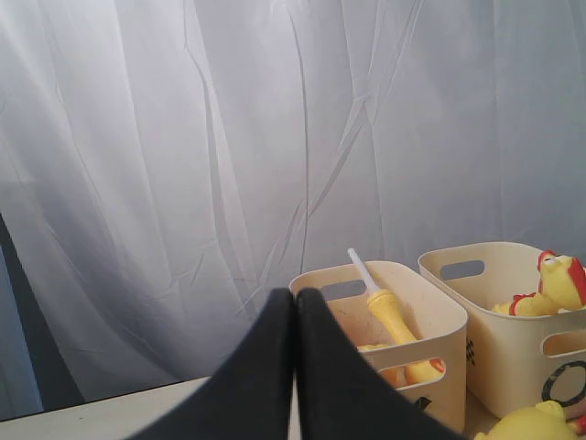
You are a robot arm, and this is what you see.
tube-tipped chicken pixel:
column 394, row 321
